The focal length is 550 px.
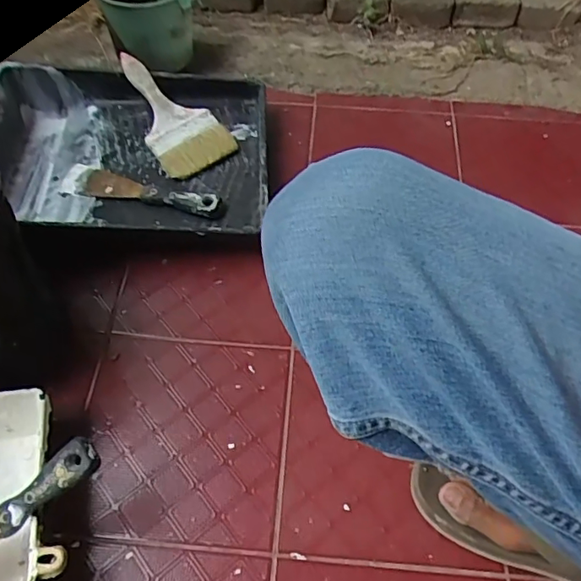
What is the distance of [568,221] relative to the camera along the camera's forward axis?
69.9 centimetres

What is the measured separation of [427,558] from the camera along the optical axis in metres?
0.483

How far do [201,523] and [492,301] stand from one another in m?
0.364

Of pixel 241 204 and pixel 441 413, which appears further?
pixel 241 204

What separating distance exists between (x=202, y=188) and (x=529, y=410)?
0.514 m

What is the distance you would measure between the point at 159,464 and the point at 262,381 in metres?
0.128

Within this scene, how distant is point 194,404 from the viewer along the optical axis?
55.6 cm

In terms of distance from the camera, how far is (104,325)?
610mm

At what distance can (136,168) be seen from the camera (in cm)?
69.9

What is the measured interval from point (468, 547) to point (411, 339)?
1.061 feet

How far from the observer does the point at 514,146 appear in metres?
0.767

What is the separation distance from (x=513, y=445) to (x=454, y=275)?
0.089 m

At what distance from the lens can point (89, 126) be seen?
740 mm

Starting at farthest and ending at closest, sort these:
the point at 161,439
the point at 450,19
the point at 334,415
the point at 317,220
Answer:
1. the point at 450,19
2. the point at 161,439
3. the point at 334,415
4. the point at 317,220

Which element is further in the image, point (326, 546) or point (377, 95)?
point (377, 95)

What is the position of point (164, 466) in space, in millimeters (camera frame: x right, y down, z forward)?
(-119, 166, 521)

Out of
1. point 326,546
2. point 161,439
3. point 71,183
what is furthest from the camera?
point 71,183

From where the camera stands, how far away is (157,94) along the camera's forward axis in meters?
0.715

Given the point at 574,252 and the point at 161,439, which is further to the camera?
the point at 161,439

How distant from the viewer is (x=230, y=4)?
938 mm

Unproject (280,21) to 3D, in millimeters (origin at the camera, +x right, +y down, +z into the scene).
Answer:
(-17, -459, 942)

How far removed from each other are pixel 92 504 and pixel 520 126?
0.728 m

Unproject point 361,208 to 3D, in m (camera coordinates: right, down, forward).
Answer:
(0.031, -0.036, 0.241)
